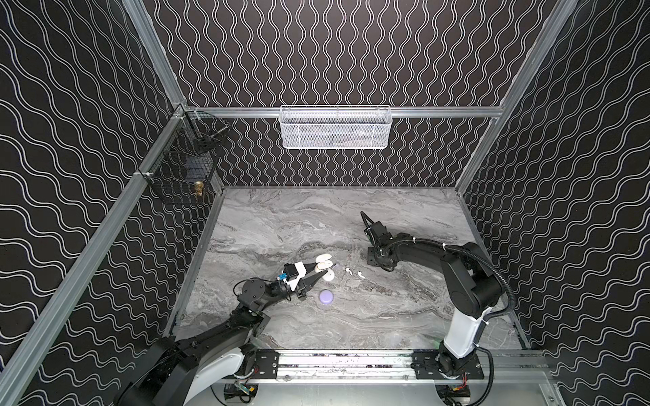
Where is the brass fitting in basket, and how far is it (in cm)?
(198, 185), 82.6 cm
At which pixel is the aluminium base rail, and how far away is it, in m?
(348, 363), 0.772 m
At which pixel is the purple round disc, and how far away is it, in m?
(326, 296), 0.885 m
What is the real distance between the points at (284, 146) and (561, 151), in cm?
85.4
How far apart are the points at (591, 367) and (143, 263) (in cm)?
123.9
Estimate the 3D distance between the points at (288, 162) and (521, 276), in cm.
100.7
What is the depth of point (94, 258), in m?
0.559
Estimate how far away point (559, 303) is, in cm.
71.0
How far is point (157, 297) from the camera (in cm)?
82.4
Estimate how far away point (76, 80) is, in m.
0.542
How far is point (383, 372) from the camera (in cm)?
75.3
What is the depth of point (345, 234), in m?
1.059
